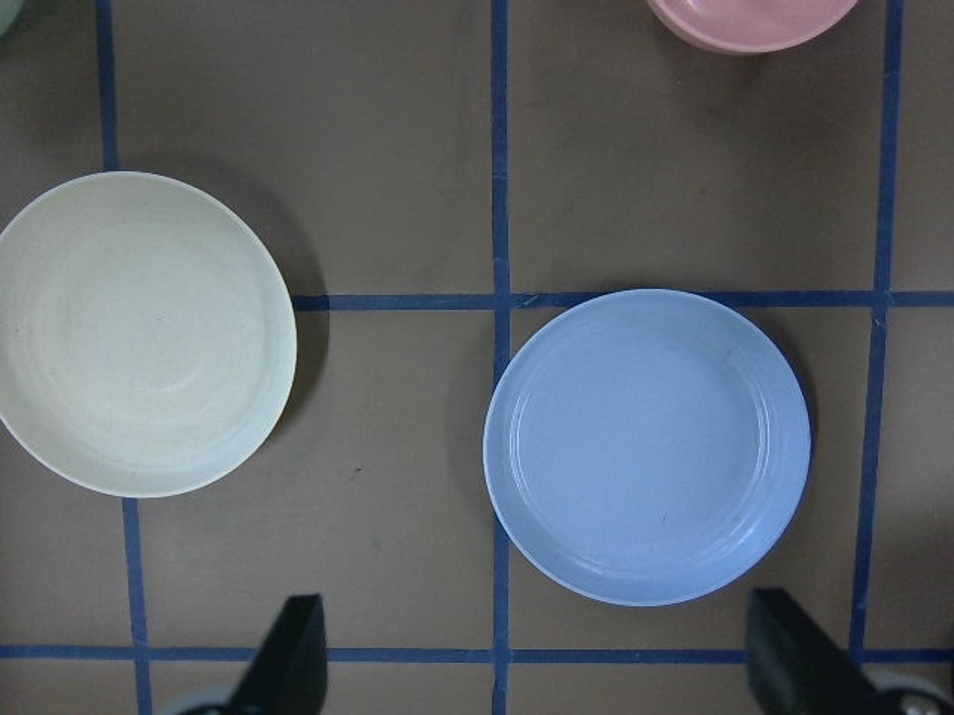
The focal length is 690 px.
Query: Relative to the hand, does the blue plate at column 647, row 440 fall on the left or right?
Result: right
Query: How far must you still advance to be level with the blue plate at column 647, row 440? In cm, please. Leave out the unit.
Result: 28.8
